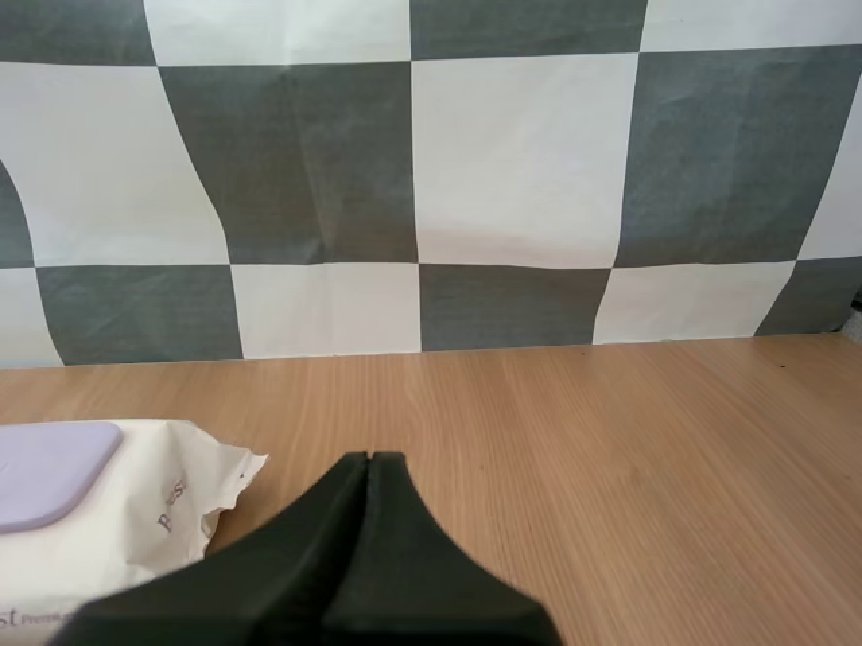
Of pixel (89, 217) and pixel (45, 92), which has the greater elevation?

pixel (45, 92)

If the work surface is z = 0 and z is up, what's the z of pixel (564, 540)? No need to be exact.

about 0 cm

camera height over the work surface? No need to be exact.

about 24 cm

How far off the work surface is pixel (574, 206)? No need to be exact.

about 14 cm

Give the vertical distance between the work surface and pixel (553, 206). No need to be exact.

about 14 cm

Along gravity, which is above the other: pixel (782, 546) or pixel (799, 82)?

pixel (799, 82)

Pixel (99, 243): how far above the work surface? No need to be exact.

about 11 cm

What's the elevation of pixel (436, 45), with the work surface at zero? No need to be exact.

about 25 cm

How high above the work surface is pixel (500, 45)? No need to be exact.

about 25 cm

